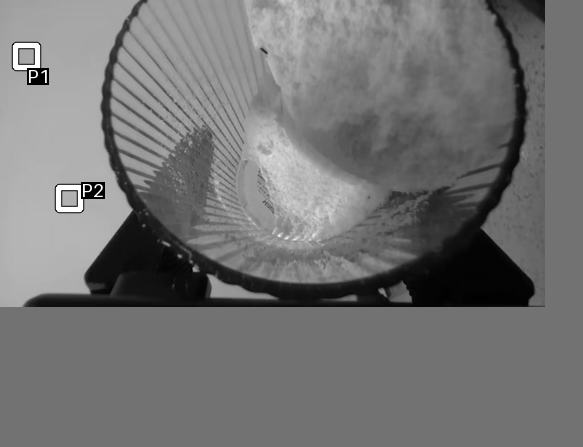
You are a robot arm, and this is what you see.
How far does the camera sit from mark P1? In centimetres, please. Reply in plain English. It's roughly 37 centimeters from the lens.
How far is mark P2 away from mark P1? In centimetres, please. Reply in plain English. Around 21 centimeters.
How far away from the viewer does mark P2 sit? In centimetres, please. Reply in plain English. The depth is 44 centimeters.
